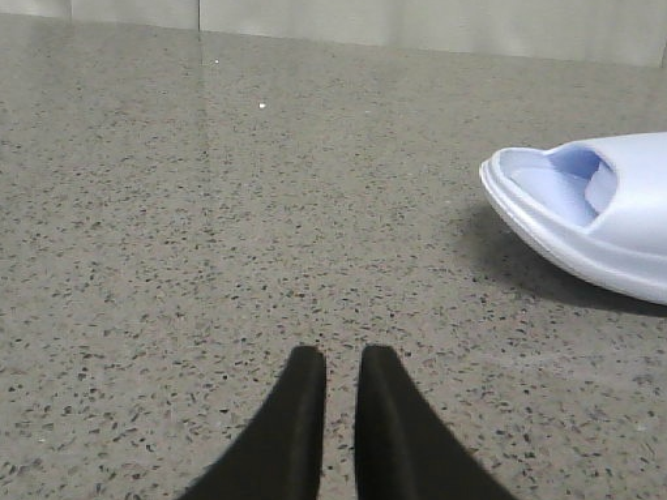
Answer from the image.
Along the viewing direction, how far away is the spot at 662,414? 8.4in
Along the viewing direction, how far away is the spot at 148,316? 9.5in
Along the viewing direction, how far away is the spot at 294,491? 2.8in
